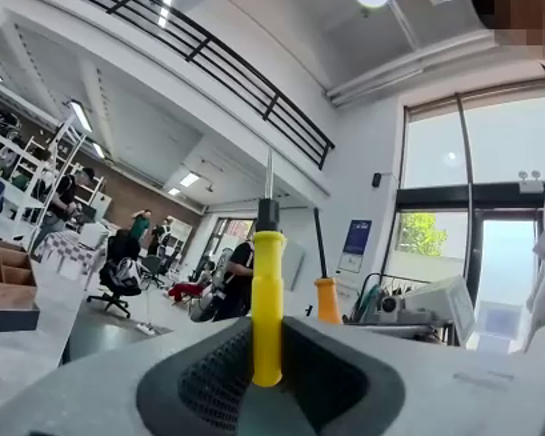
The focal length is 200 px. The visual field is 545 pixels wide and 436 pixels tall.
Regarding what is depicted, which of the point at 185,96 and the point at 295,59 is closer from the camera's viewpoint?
the point at 185,96

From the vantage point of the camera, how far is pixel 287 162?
2767 mm

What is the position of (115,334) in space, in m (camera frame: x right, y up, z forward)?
(-1.629, -1.215, 1.592)

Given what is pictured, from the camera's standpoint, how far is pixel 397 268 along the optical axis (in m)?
2.221

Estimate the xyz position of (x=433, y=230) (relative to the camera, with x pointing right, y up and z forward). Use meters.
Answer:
(1.949, -0.143, 2.075)

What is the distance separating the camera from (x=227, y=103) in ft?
6.999

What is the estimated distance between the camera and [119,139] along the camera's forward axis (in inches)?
154.23

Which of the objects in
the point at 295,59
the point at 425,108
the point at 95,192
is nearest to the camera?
the point at 425,108

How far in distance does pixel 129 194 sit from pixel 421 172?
700.9cm

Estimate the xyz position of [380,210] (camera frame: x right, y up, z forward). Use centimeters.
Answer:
(138.5, 10.3, 241.9)

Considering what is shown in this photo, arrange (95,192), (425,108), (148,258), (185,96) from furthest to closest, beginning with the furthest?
(95,192)
(148,258)
(425,108)
(185,96)

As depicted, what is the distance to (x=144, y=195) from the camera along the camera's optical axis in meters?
5.496

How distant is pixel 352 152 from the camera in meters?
3.232

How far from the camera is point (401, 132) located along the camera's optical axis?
9.194 ft

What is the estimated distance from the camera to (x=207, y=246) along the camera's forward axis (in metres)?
5.569

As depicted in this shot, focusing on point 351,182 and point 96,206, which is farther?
point 96,206

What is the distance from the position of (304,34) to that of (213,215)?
4.915 m

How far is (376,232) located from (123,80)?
136.69 inches

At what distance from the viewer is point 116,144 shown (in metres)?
4.234

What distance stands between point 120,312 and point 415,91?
5.721m

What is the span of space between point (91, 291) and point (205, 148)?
3000mm

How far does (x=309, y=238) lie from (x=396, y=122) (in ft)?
7.646

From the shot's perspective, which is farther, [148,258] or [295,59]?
[148,258]
